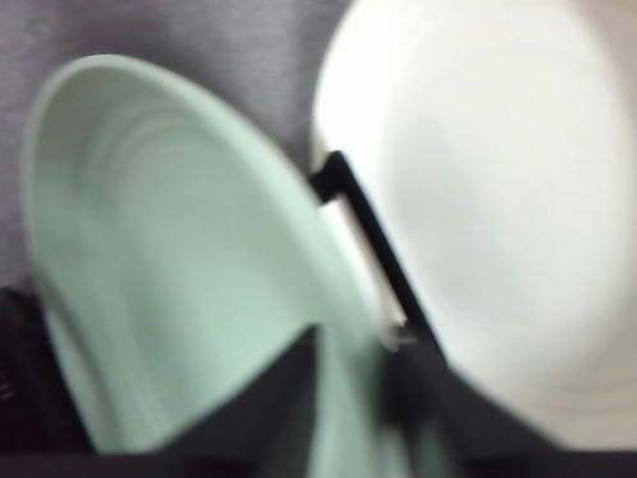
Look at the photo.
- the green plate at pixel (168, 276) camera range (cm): 20.7
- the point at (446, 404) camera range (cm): 9.1
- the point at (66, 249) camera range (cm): 23.3
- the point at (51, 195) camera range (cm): 22.7
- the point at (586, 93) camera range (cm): 21.5
